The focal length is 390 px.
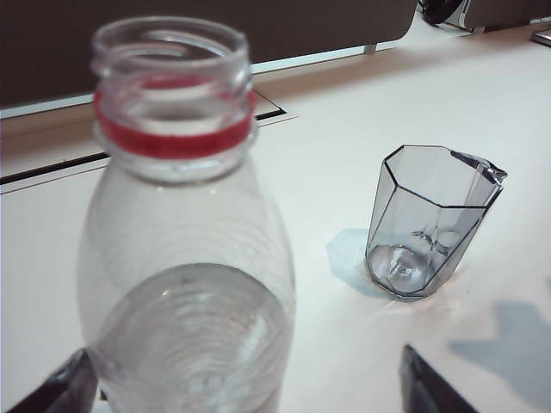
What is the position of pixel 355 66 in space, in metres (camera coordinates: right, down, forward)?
(0.136, -0.263, 0.730)

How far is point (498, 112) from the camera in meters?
0.62

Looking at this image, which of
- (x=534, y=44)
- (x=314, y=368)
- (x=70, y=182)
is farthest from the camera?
(x=534, y=44)

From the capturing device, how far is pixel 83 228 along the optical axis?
350 mm

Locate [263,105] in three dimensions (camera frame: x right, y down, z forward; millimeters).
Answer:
(-29, -150, 573)

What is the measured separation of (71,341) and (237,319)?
11.2cm

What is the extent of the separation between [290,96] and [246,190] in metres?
0.25

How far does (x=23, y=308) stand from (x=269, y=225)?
0.666 feet

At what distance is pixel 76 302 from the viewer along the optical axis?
11.43 inches

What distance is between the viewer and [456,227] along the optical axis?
25.7 centimetres

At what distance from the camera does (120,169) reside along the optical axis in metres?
0.42

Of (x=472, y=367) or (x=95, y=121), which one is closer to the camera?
(x=472, y=367)

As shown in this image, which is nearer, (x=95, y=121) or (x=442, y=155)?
(x=442, y=155)

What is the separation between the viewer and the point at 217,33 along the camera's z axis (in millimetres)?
564

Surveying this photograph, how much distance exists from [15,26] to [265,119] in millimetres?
301

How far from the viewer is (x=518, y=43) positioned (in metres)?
0.96

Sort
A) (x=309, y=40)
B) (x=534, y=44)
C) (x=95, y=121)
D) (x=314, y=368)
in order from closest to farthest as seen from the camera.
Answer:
(x=314, y=368)
(x=95, y=121)
(x=309, y=40)
(x=534, y=44)

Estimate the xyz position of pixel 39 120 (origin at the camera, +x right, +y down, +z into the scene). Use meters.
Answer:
(-0.300, -0.107, 0.483)

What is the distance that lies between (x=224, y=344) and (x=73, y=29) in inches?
16.11

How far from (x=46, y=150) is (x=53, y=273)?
7.53 inches

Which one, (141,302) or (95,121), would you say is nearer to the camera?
(141,302)

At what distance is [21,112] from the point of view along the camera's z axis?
492 millimetres

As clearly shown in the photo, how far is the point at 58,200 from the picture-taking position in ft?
1.23
